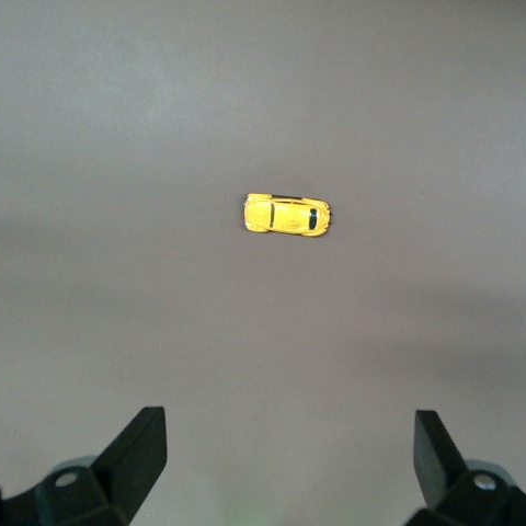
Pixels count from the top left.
Q1. Looking through the wrist camera, do I go up or down to face the yellow beetle car head-on?
A1. Up

Q2. Would the hand remain short of the yellow beetle car following a 6 inches forward move along its axis? (yes/no)
A2. Yes

